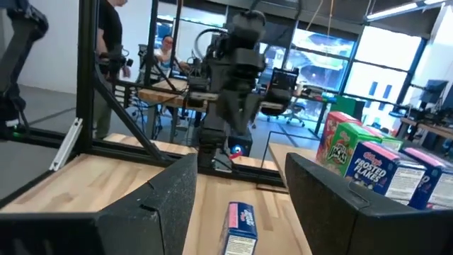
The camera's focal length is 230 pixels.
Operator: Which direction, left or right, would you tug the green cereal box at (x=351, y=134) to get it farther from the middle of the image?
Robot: Right
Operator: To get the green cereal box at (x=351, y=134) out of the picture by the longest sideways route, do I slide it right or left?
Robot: Left
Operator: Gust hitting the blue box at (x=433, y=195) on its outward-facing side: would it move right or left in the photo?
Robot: Left
